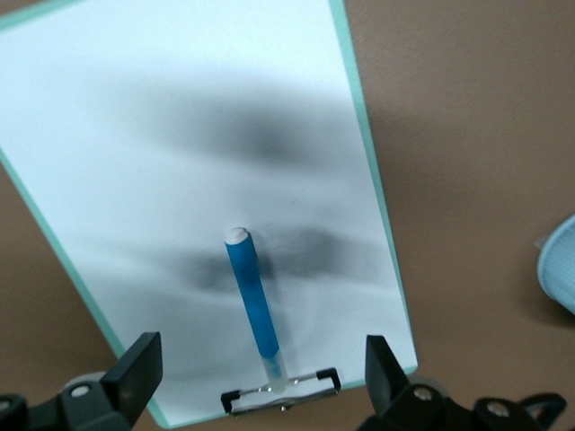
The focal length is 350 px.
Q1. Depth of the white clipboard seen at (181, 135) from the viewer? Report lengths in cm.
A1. 20.9 cm.

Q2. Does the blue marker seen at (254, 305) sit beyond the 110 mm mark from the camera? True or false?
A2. true

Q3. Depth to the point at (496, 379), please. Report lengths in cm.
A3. Roughly 28.2 cm from the viewpoint.

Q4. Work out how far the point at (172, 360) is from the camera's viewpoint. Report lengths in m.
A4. Roughly 0.268 m from the viewpoint.

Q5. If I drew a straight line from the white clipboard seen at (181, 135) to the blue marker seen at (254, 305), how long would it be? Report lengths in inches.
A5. 4.7 in or so.

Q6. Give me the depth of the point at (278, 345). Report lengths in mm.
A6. Its depth is about 256 mm.

